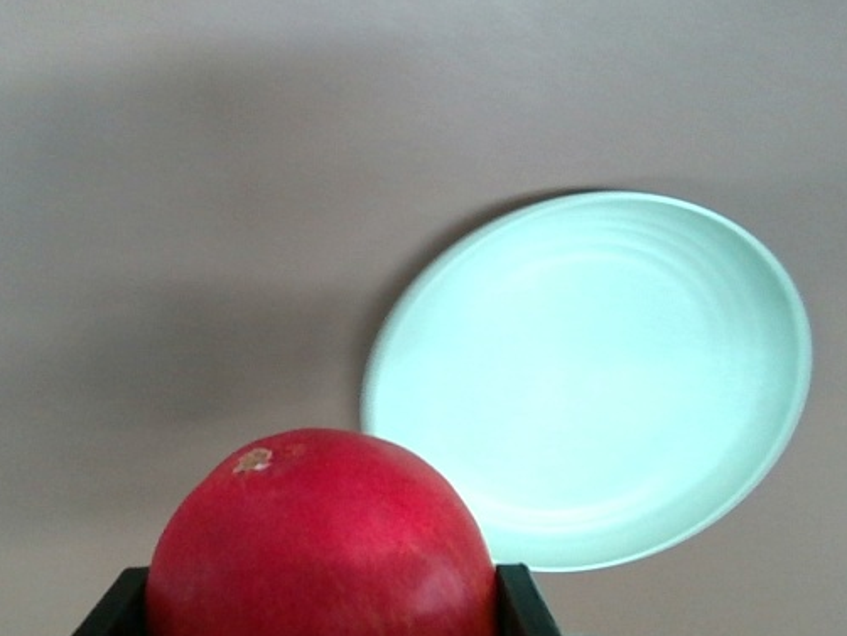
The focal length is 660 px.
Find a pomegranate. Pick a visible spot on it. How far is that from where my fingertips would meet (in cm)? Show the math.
Where the fingertips would meet: at (327, 584), depth: about 16.4 cm
Pomegranate: at (319, 592), depth: about 11.6 cm
Forward = object depth - fingertip depth = 11.6 - 16.4 = -4.8 cm
Right of the fingertips: about 0.2 cm
Down from the fingertips: about -1.6 cm
Straight-line distance = sqrt(forward^2 + right^2 + down^2) = sqrt((-4.8)^2 + 0.2^2 + (-1.6)^2) = 5.1 cm
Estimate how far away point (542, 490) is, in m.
0.370
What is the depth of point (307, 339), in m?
0.339
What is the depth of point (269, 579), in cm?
11.7
